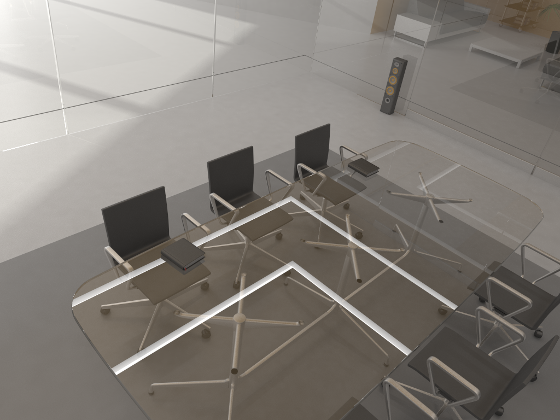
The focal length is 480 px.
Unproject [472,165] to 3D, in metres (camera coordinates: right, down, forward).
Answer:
(2.17, -0.50, 5.48)

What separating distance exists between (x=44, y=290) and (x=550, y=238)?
4.29 metres

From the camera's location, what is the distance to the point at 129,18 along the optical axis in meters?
4.84

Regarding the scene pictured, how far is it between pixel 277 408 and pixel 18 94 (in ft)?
12.8

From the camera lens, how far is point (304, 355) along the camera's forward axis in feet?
7.29

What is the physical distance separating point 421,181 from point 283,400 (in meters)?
2.16

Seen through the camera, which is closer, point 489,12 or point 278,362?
point 278,362

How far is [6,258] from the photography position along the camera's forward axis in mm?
3486

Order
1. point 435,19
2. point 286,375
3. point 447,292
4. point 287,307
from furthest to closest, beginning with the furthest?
point 435,19 > point 447,292 > point 287,307 > point 286,375

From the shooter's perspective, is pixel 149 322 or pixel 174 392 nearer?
pixel 174 392

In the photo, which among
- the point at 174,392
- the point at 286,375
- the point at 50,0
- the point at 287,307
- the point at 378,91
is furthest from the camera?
the point at 378,91

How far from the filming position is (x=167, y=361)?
2.12 metres

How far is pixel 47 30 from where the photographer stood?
435 cm

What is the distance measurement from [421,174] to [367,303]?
5.04 feet

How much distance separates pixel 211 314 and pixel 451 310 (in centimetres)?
126

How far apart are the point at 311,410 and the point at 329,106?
4899 mm

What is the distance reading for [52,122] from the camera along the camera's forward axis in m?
4.80

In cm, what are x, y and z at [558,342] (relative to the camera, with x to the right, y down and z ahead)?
(198, 94, 345)

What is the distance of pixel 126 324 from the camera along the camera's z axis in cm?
225

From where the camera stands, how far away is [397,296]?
2609 millimetres

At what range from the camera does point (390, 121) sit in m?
6.21

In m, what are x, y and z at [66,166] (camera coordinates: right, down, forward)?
(-1.99, -0.41, 4.52)

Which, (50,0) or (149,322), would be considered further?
(50,0)
